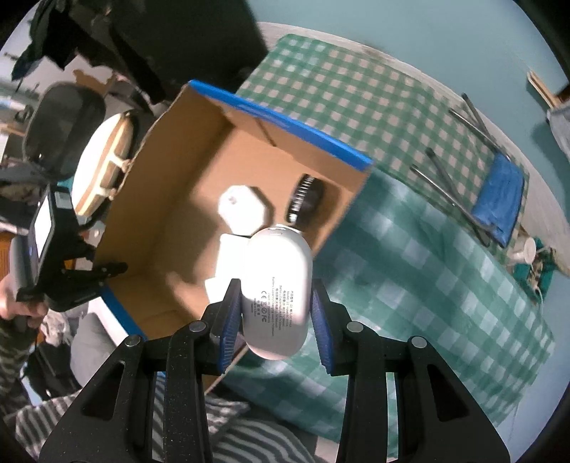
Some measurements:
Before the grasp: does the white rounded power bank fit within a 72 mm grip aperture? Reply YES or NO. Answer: YES
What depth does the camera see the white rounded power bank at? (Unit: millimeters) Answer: 100 mm
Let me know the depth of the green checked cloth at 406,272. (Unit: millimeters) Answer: 243 mm
